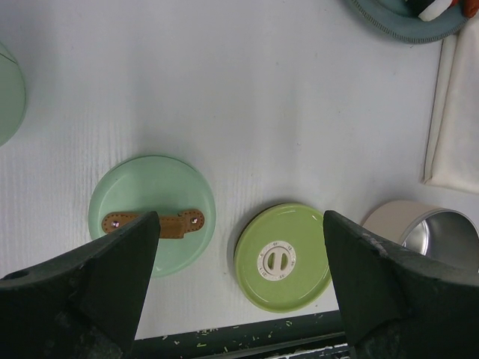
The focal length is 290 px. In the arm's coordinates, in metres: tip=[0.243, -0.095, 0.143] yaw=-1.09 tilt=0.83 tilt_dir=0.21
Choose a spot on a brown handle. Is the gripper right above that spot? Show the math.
Brown handle: pixel (188, 221)
Spot straight below the gripper: (204, 189)
Offset right in the image ≈ -0.014 m
Offset up in the image ≈ -0.025 m
Image right, in the arm's axes = (cos(yaw), sin(yaw)) = (cos(-1.09), sin(-1.09)) = (0.462, -0.887)
Image up, in the arm's axes = (-sin(yaw), cos(yaw)) = (0.887, 0.462)
Move = offset right · image right + offset up · image up = -0.014 · (0.462, -0.887) + (-0.025) · (0.887, 0.462) = (-0.029, 0.001) m
Goal = tip + move = (0.243, -0.095) + (-0.029, 0.001) = (0.214, -0.094) m
Distance to move = √((-0.029)² + 0.001²) = 0.029 m
Lined up (within 0.02 m)? 0.029 ≥ 0.02, so no
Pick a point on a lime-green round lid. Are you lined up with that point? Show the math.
Lime-green round lid: pixel (281, 265)
Spot straight below the gripper: (204, 189)
Offset right in the image ≈ 0.080 m
Offset up in the image ≈ -0.083 m
Image right, in the arm's axes = (cos(yaw), sin(yaw)) = (cos(-1.09), sin(-1.09)) = (0.462, -0.887)
Image up, in the arm's axes = (-sin(yaw), cos(yaw)) = (0.887, 0.462)
Move = offset right · image right + offset up · image up = 0.080 · (0.462, -0.887) + (-0.083) · (0.887, 0.462) = (-0.037, -0.109) m
Goal = tip + move = (0.243, -0.095) + (-0.037, -0.109) = (0.206, -0.204) m
Distance to move = √((-0.037)² + (-0.109)²) = 0.115 m
Lined up (within 0.02 m)? 0.115 ≥ 0.02, so no
